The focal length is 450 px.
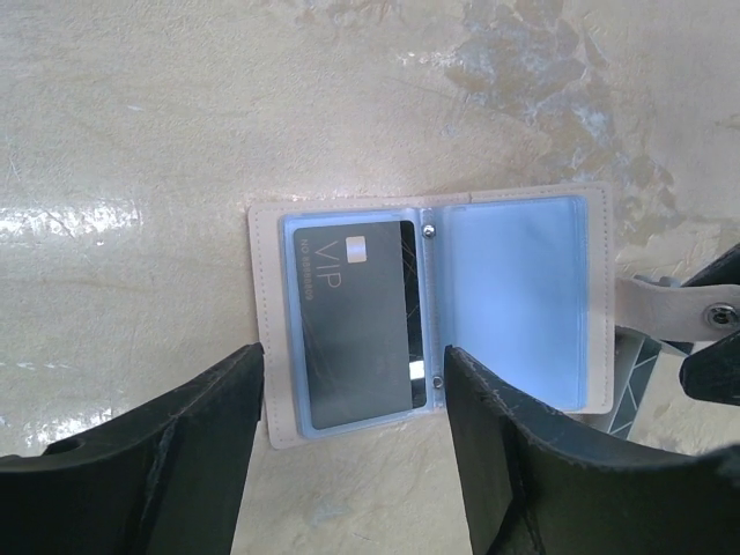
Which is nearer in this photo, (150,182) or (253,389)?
(253,389)

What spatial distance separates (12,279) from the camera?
0.525 feet

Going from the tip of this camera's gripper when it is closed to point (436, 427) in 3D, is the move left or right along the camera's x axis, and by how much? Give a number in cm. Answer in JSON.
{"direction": "right", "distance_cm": 3.7}

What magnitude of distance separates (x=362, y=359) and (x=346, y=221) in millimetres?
59

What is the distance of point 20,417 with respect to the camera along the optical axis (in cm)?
16.4

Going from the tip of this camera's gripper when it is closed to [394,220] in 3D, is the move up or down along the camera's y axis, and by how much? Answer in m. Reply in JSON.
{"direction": "up", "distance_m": 0.051}

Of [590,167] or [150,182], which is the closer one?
[150,182]

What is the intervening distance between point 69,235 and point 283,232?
78mm

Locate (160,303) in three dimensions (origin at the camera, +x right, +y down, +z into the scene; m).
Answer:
(-0.085, 0.009, 0.176)

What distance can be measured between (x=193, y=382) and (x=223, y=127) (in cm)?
11.4

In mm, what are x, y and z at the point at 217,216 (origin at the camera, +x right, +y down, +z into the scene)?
(-64, -26, 181)

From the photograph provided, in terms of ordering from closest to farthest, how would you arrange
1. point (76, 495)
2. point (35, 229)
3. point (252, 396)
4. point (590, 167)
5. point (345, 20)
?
point (76, 495) → point (252, 396) → point (35, 229) → point (345, 20) → point (590, 167)

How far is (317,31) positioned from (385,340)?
135mm

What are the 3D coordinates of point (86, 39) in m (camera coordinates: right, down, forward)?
(-0.106, -0.088, 0.163)

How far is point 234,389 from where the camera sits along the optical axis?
113mm

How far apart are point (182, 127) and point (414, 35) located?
0.11 m

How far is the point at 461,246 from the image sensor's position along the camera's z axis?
0.675 ft

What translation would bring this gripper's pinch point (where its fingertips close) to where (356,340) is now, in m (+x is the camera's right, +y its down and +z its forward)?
(-0.001, 0.001, 0.045)

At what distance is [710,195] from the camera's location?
271 millimetres

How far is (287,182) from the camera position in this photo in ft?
0.62

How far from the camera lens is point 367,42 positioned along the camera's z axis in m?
0.20

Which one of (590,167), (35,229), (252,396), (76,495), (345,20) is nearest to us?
(76,495)

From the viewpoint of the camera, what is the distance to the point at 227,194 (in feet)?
0.60

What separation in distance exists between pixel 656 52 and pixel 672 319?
17.1 cm

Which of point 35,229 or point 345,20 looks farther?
point 345,20

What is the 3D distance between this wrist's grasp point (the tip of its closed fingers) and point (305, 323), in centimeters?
4.4

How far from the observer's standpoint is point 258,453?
0.633 feet
